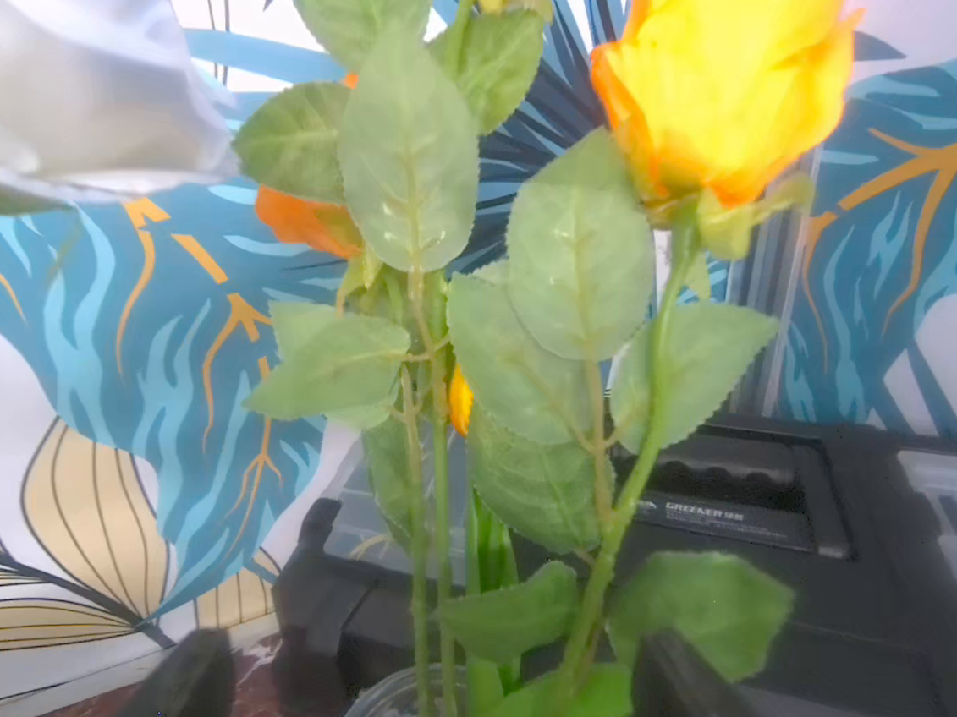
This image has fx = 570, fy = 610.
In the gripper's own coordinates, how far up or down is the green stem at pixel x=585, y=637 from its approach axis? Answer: 5.9 cm down
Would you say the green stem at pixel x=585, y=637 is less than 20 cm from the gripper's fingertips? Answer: yes
